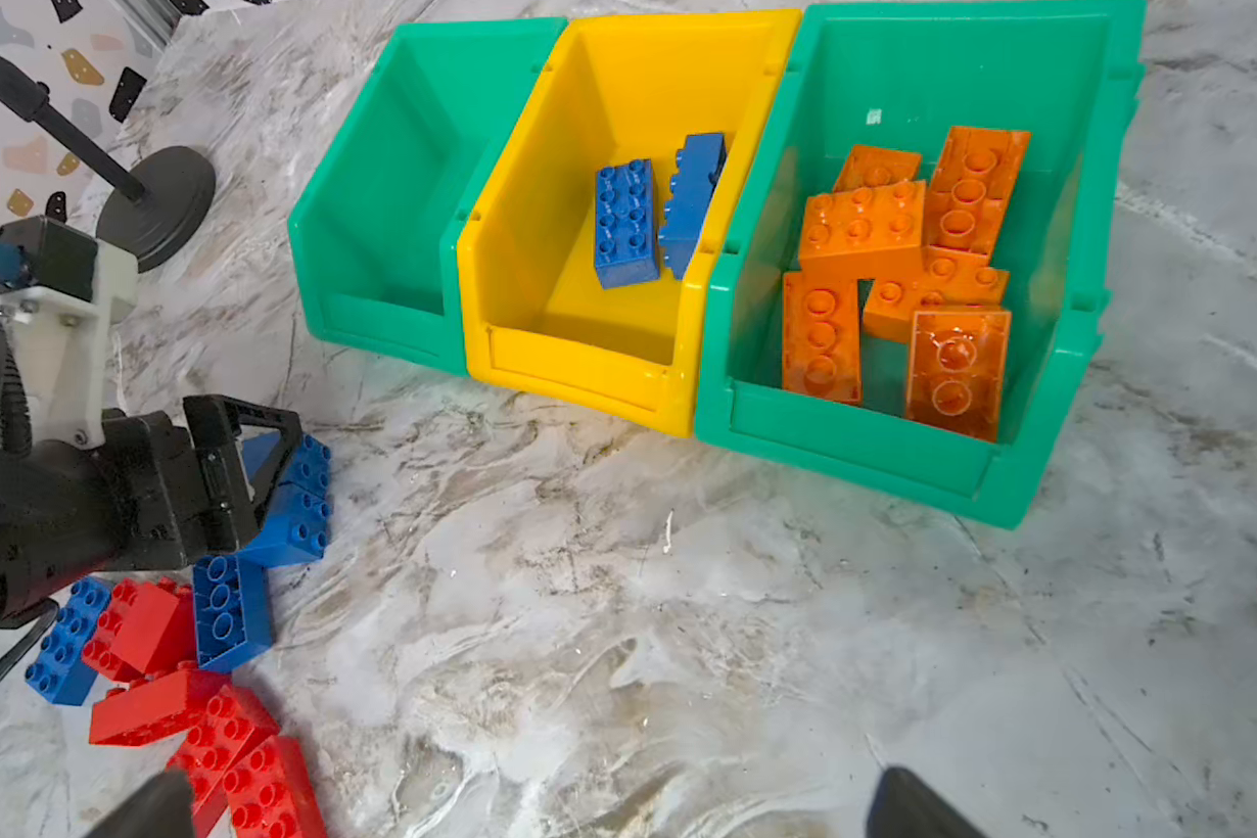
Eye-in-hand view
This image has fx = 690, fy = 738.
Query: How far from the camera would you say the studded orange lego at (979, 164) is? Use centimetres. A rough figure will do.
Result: 31 centimetres.
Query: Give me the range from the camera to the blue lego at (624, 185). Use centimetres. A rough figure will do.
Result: 38 centimetres.
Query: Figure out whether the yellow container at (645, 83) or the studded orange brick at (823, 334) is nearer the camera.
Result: The studded orange brick.
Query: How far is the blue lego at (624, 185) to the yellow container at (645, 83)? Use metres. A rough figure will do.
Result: 0.05 metres.
